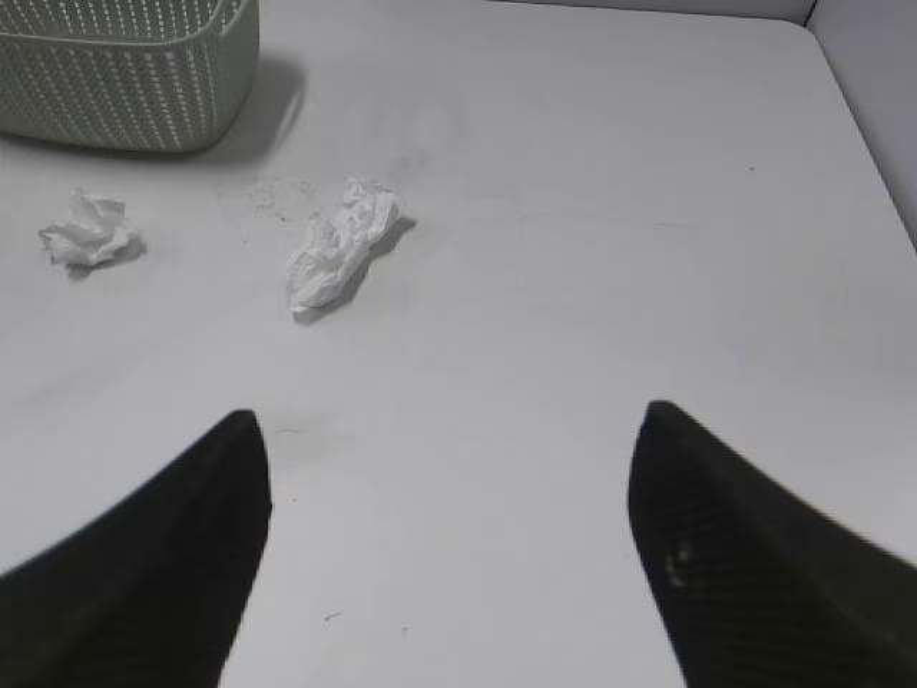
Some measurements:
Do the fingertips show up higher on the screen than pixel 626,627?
Yep.
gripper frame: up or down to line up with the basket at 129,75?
It's up in the gripper's frame.
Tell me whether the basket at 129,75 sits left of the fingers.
yep
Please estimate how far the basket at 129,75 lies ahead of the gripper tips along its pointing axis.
About 0.342 m along the axis.
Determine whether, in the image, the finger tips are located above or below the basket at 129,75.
The finger tips appear below the basket at 129,75 in the image.
